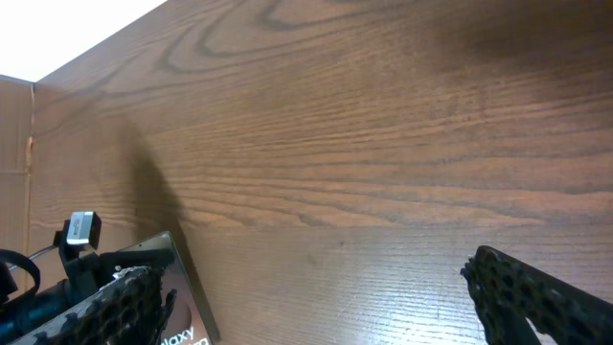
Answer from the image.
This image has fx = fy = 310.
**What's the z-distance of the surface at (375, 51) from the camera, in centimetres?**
The camera is 29.7 cm from the surface at (375, 51).

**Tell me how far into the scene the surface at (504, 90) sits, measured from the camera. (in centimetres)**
24.0 cm, roughly.

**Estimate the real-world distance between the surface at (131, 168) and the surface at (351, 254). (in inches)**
My estimate is 15.6 in.

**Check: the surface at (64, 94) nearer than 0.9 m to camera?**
yes

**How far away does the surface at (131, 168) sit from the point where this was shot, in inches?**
It's 19.9 in away.

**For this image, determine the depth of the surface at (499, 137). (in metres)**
The depth is 0.240 m.

